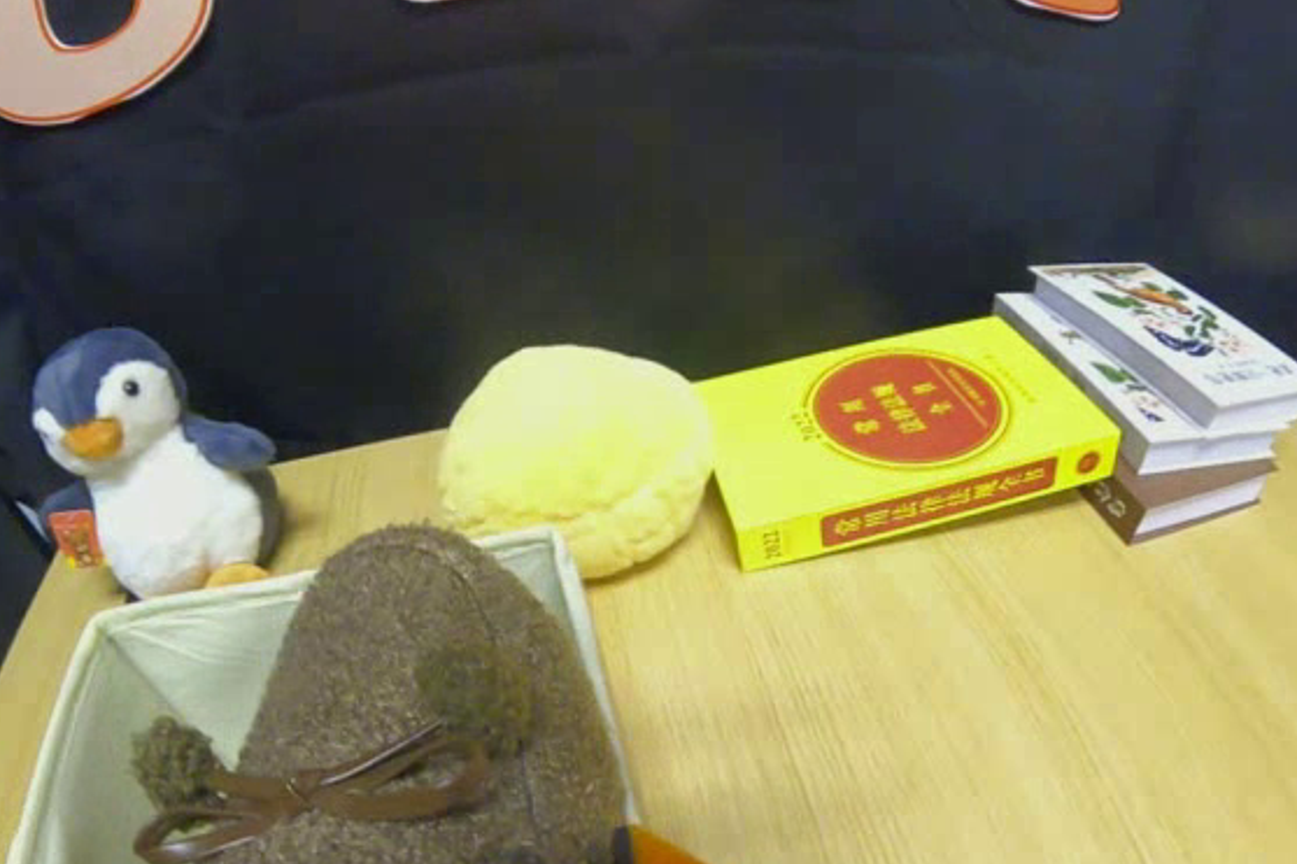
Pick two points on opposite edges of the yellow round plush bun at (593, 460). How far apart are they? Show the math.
True size ≈ 14.9 cm
Endpoints: (460, 411), (700, 500)
Apparent size = √((700 − 460)² + (500 − 411)²) = 256 px
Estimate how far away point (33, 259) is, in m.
0.552
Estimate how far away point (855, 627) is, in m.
0.414
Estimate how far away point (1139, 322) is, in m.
0.468
